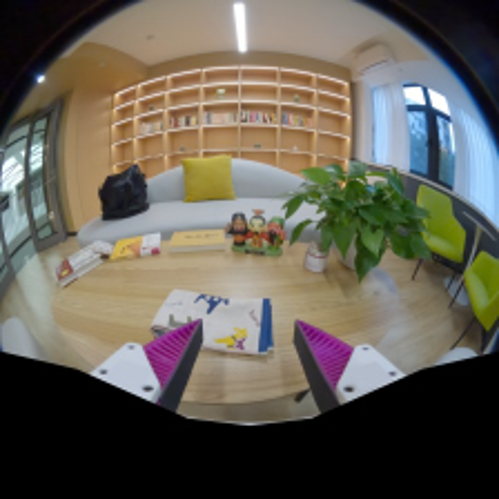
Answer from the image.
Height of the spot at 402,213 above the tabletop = 0.24 m
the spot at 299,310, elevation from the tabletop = 0.00 m
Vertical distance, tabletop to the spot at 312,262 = 0.03 m
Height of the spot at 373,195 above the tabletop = 0.26 m
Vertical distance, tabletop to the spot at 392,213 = 0.24 m
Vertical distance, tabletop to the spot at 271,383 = 0.00 m
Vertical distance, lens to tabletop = 0.33 m
